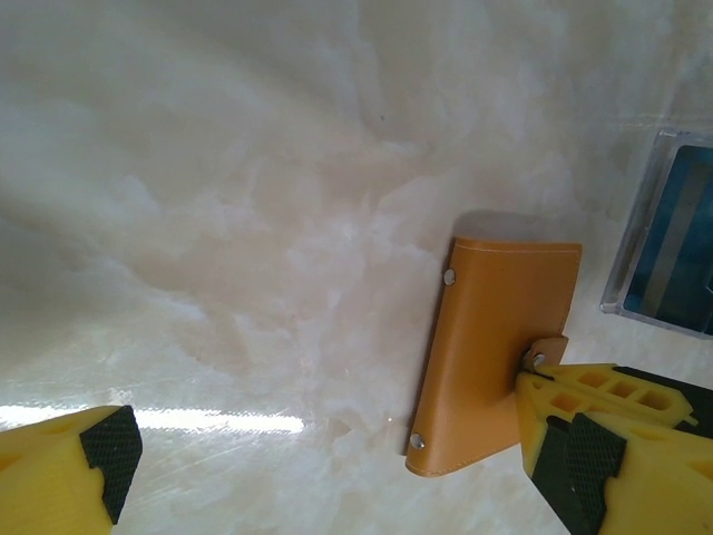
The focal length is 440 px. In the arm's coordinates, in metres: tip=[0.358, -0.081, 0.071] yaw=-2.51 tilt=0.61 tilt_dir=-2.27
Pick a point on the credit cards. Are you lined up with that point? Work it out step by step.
Credit cards: at (679, 240)
Where the gripper would land if it went straight down: (251, 332)
Gap right in the image ≈ 0.228 m
Gap up in the image ≈ 0.005 m
Image right, in the arm's axes = (cos(yaw), sin(yaw)) = (cos(-2.51), sin(-2.51)) = (-0.807, -0.590)
Image up, in the arm's axes = (-sin(yaw), cos(yaw)) = (0.590, -0.807)
Move = gap right × image right + gap up × image up = 0.228 × (-0.807, -0.590) + 0.005 × (0.590, -0.807) = (-0.181, -0.139) m
Target = tip + move = (0.358, -0.081) + (-0.181, -0.139) = (0.177, -0.220) m
Distance to move = √((-0.181)² + (-0.139)²) = 0.228 m
Lined up (within 0.02 m)? 0.228 ≥ 0.02, so no
